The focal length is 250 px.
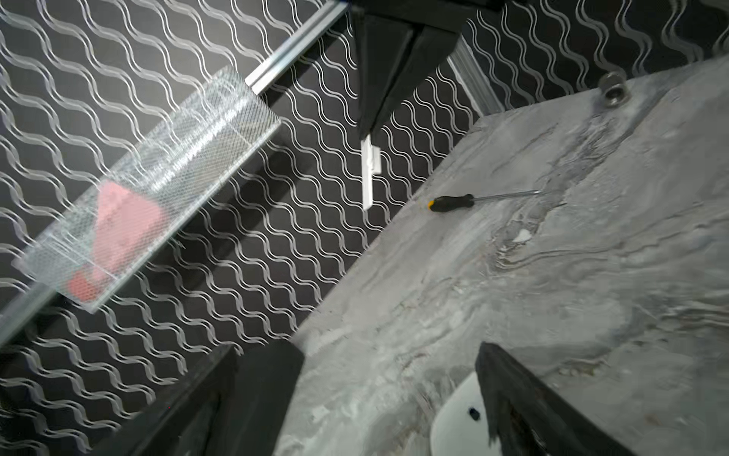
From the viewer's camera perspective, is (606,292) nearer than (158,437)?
No

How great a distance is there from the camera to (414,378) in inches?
11.59

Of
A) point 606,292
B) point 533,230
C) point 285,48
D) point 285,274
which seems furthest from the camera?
point 285,274

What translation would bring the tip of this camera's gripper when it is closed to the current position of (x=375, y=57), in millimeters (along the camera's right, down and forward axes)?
(9, -130, 42)

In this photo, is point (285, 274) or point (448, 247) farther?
point (285, 274)

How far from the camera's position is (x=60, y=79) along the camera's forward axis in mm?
440

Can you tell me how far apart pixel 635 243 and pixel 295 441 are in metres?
0.447

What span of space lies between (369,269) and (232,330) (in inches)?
13.08

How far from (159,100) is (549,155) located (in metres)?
0.687

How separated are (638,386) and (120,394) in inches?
31.53

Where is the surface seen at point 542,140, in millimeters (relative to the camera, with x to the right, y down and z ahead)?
(308, -119, 427)

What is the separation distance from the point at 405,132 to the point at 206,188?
0.462m

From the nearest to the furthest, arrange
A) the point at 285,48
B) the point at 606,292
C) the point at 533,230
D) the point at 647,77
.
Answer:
the point at 606,292
the point at 533,230
the point at 647,77
the point at 285,48

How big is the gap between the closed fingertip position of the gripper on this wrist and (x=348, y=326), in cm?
36.9

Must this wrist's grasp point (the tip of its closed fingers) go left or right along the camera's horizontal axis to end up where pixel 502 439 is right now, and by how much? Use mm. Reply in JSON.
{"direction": "right", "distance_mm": 46}

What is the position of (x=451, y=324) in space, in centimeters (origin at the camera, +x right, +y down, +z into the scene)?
(11.2, 12.3, 30.8)

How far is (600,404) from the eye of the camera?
18.3cm

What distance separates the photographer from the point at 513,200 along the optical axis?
14.84 inches

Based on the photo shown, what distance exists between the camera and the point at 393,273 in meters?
0.457

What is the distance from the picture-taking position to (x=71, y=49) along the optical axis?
43.9 cm

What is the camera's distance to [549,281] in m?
0.264

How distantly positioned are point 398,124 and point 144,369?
0.754m

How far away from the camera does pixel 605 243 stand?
0.830 feet

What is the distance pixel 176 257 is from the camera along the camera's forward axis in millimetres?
517

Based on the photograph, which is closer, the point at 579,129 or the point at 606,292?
the point at 606,292

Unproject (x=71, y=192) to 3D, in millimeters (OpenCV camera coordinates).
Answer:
(-517, -39, 456)

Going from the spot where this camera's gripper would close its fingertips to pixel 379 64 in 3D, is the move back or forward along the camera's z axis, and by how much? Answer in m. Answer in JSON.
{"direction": "forward", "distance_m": 0.044}
